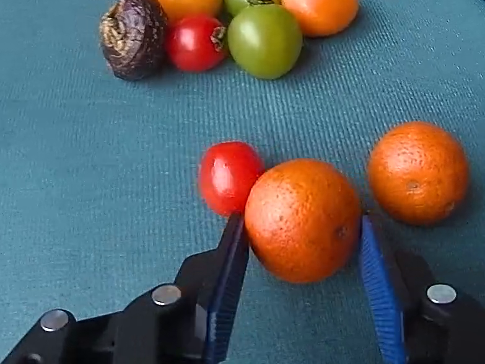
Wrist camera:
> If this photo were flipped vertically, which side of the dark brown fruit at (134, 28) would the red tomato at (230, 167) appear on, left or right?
right
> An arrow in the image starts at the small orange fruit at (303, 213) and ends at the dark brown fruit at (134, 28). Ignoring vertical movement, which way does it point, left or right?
left
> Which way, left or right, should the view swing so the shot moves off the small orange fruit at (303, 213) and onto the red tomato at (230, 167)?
left
